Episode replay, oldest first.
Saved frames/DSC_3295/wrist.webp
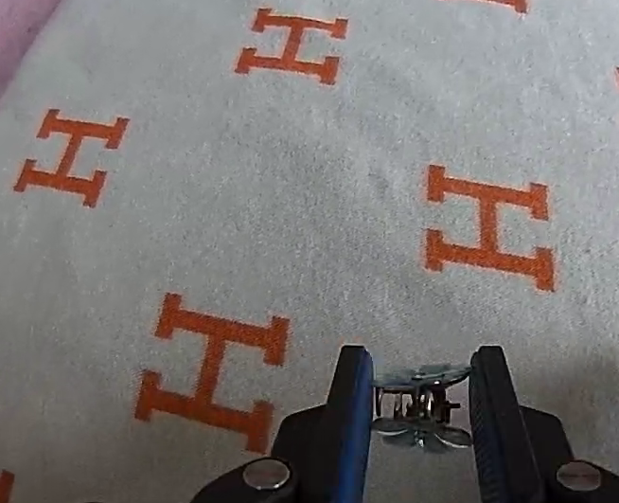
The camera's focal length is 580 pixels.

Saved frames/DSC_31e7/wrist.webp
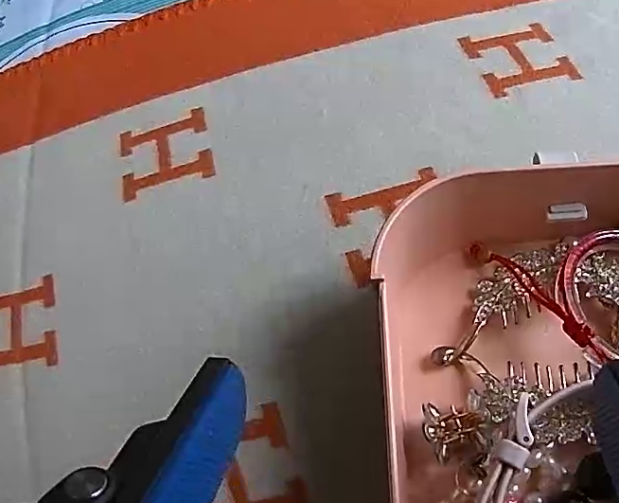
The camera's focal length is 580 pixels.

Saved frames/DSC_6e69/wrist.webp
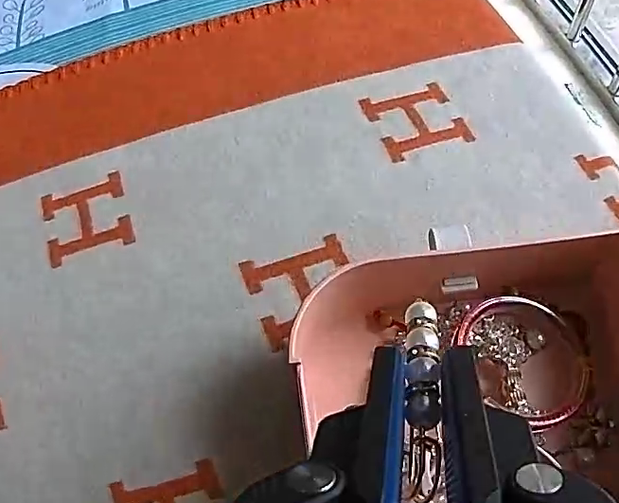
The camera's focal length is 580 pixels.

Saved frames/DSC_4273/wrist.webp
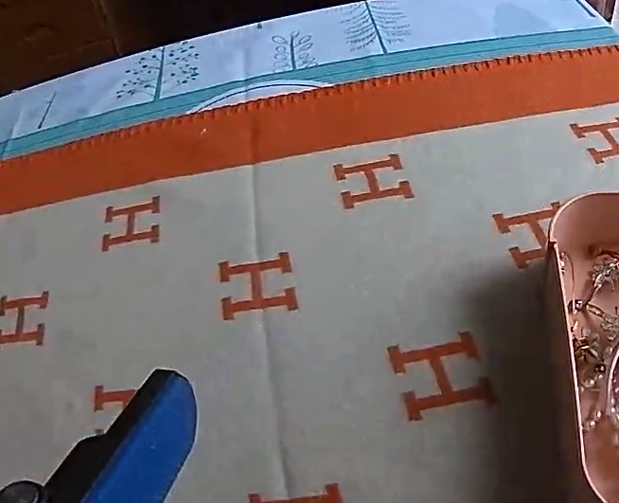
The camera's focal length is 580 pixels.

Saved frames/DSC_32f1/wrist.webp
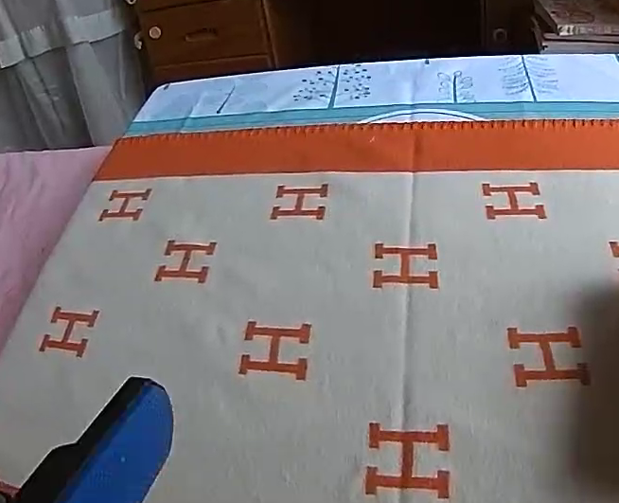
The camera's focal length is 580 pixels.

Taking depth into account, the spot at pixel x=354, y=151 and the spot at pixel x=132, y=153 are 244 mm apart.
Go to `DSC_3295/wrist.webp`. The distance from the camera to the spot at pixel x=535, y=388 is 170 mm.
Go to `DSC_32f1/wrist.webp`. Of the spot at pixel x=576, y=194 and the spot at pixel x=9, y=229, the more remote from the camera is the spot at pixel x=9, y=229.
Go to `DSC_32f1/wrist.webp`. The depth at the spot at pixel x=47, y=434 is 363 mm.
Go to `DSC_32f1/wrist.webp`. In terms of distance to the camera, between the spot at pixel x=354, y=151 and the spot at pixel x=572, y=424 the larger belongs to the spot at pixel x=354, y=151.
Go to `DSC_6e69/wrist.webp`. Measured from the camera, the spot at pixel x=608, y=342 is 212 mm away.
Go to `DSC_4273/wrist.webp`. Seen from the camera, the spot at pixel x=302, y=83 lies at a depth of 479 mm.
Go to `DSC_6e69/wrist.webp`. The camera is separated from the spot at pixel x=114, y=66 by 322 mm.
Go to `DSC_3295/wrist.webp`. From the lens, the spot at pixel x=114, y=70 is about 257 mm away.
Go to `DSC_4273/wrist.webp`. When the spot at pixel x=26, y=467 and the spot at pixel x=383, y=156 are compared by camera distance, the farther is the spot at pixel x=383, y=156.
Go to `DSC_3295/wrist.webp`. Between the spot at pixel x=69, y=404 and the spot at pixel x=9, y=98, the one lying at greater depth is the spot at pixel x=9, y=98.
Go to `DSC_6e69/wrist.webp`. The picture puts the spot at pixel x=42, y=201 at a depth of 282 mm.
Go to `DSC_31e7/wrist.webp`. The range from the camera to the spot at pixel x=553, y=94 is 241 mm.
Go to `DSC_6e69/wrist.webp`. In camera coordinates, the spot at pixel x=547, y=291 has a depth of 228 mm.
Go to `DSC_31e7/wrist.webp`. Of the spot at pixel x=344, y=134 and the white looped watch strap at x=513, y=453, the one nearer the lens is the white looped watch strap at x=513, y=453.
